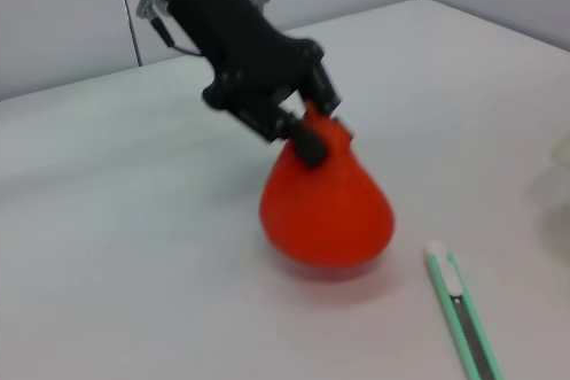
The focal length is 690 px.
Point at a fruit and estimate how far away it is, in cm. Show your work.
Position in the image: (326, 203)
Opposite edges: (274, 166), (392, 234)
Size in pixels = √((392 - 274)² + (234 - 166)²) = 136 px
Physical size ≈ 8.4 cm
Distance = focal length · physical size / size in pixels = 690 · 8.4 / 136 = 42.6 cm
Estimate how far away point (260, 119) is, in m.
0.415
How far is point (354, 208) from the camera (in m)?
0.412
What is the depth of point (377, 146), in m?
0.585
